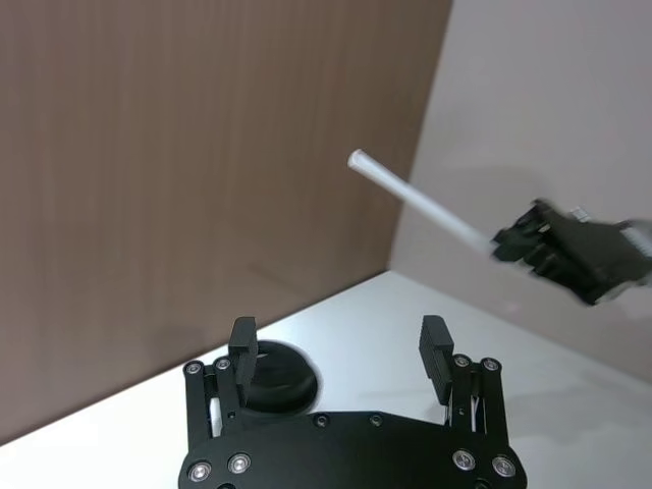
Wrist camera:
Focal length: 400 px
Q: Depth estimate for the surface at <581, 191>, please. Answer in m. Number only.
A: 0.626
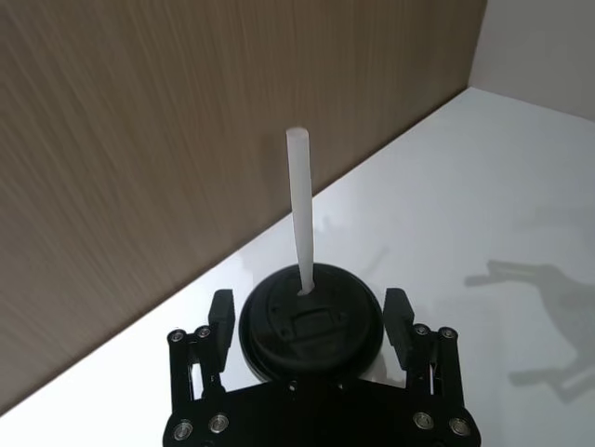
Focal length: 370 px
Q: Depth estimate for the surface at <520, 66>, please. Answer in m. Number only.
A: 0.556
